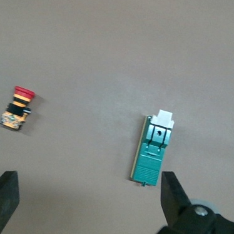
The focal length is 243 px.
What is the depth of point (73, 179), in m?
0.445
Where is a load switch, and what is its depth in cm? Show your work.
Location: (153, 150)
Endpoints: (142, 185), (162, 110)
Size in the image = √((162 − 142)² + (185 − 110)²) = 78 px
True size ≈ 13.8 cm
Depth = focal length × true size ÷ size in the image = 243 × 13.8 ÷ 78 = 43.0 cm
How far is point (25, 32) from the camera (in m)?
0.487
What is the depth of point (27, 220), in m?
0.427
